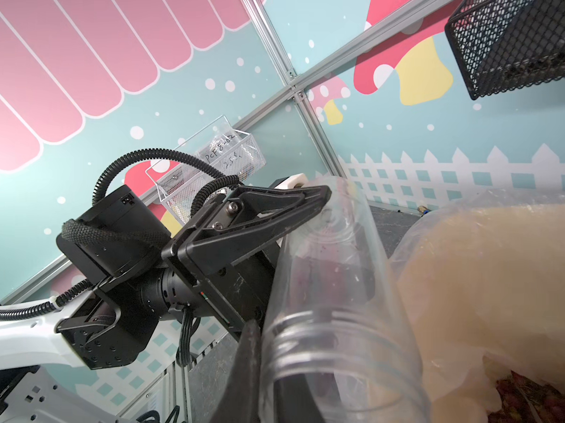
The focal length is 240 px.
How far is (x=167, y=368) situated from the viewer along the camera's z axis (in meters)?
0.717

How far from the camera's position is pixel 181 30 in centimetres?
59.3

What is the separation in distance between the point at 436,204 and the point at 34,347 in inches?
30.56

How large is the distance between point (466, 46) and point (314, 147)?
23.57 inches

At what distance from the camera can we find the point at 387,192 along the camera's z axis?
0.747 meters

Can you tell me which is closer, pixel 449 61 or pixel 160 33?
pixel 449 61

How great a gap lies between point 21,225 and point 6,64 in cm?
32.9

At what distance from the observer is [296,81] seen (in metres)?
0.695

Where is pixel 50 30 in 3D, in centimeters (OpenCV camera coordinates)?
(-51.7, -37.6, 48.7)

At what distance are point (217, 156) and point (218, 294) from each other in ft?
1.673

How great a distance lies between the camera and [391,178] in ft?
2.284

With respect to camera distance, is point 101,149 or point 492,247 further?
point 101,149

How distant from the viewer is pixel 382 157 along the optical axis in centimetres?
67.1

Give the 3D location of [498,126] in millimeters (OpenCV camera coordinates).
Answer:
(373, -138, 428)

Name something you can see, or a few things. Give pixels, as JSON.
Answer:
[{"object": "clear jar", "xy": [335, 293]}]

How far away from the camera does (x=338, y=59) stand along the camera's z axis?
54.4 centimetres

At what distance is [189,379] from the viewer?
637 mm

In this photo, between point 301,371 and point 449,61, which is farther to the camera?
point 449,61
